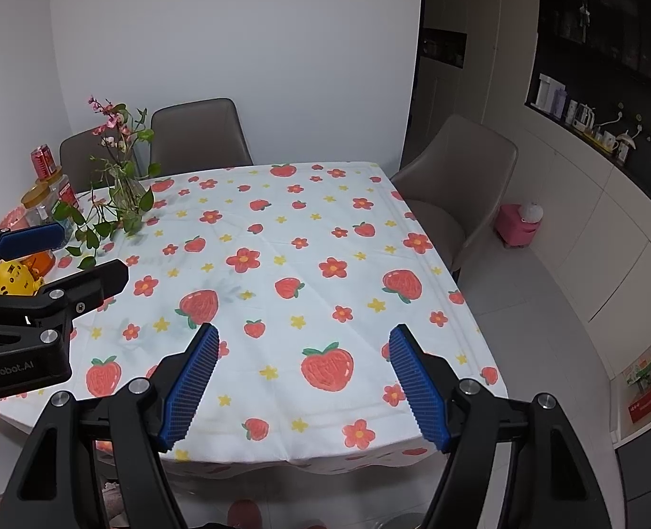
Which is closer to the camera if you compare the spot at x=470, y=88 and the spot at x=414, y=481? Answer: The spot at x=414, y=481 is closest.
Camera-to-spot at x=60, y=328 range? Answer: 6.9 centimetres.
Judge whether the spot at x=108, y=307 lies more than 20 centimetres away from the camera. Answer: Yes
Tell me if the spot at x=94, y=254 is farther away than the spot at x=174, y=80. Answer: No
